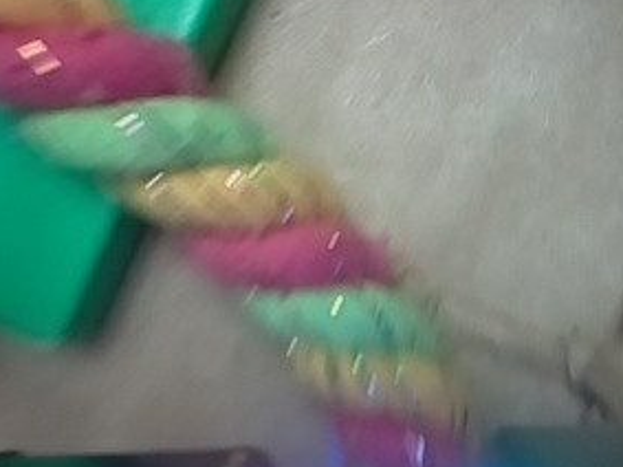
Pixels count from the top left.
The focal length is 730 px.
camera to the surface at (64, 45) distance pls
A rough figure will do. Spell it out.
Eight centimetres.
What's the 3D distance the surface at (71, 115) to the surface at (291, 58)? A rough figure will do. Spell it out.
Three centimetres.
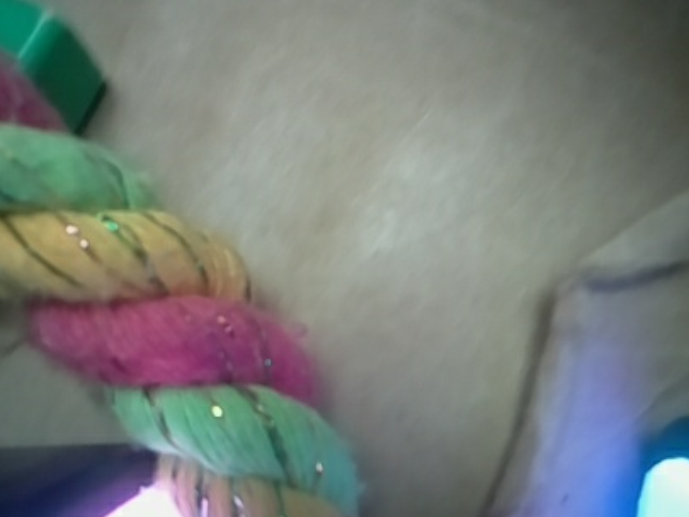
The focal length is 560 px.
camera to the surface at (261, 208) distance pls
A rough figure will do. Spell it out.
Seven centimetres.
What's the 3D distance the surface at (587, 55) to the surface at (489, 492)? A rough figure will do. Spell it out.
Six centimetres.
